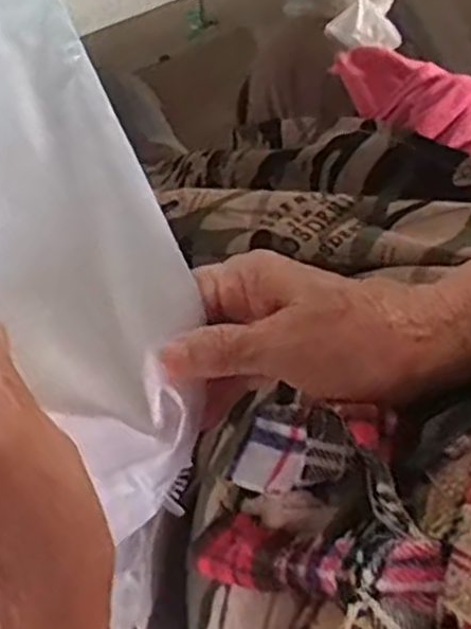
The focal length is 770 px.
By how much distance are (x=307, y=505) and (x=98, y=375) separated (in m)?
0.104

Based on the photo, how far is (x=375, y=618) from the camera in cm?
24.6

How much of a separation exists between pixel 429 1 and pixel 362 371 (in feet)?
2.434

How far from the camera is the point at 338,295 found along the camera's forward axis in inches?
12.12

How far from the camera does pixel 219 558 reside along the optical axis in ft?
1.154

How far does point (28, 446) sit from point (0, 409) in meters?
0.015

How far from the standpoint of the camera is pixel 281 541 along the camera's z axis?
336 millimetres

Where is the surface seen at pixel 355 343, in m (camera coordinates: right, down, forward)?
(0.045, 0.009, 0.303)

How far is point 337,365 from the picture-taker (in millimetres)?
306

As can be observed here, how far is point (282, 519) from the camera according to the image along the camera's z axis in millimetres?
349

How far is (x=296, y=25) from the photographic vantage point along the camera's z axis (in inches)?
21.98

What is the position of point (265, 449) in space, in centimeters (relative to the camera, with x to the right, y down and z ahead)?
(1.3, 6.1, 37.8)

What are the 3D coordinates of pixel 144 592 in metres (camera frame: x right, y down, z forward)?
(-0.046, 0.135, 0.412)

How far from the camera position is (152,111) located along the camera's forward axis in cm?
88.2

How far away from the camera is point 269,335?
12.20 inches
